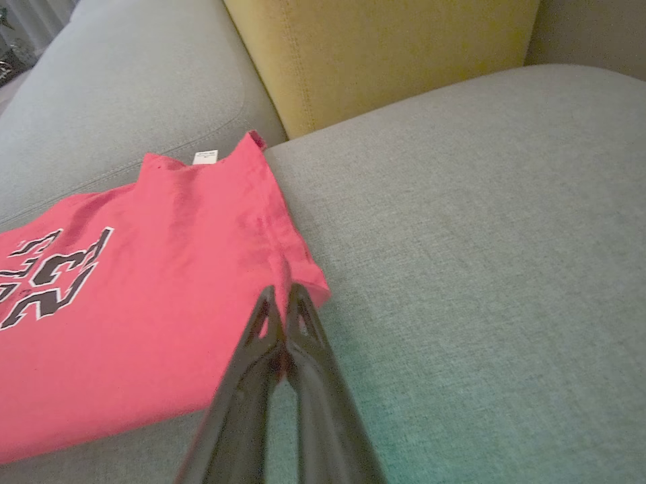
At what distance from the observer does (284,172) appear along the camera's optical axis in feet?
0.926

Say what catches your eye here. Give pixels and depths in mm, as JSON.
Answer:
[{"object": "yellow cushion", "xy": [374, 54], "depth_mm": 368}, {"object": "jersey", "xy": [85, 315], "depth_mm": 174}]

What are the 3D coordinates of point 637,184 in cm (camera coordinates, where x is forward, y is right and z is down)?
(21.5, 18.5, -3.4)

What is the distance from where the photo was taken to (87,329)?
6.54 inches

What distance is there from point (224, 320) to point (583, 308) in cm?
17.1

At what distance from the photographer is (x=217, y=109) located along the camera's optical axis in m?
0.455

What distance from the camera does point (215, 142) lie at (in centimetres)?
44.0

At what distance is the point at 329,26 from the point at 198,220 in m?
0.248

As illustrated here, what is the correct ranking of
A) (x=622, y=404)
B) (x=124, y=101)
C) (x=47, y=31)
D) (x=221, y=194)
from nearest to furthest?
(x=622, y=404), (x=221, y=194), (x=124, y=101), (x=47, y=31)

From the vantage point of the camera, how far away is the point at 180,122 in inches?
17.35

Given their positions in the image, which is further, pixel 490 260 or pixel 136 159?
pixel 136 159

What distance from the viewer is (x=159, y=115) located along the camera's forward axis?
1.470ft

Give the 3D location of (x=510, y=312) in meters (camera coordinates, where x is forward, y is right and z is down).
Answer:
(0.171, 0.091, 0.035)

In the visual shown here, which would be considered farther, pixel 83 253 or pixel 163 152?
pixel 163 152

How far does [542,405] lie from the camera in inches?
5.64

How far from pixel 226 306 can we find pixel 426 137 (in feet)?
0.688

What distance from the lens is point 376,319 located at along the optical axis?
0.177 metres

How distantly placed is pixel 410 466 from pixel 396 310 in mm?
72
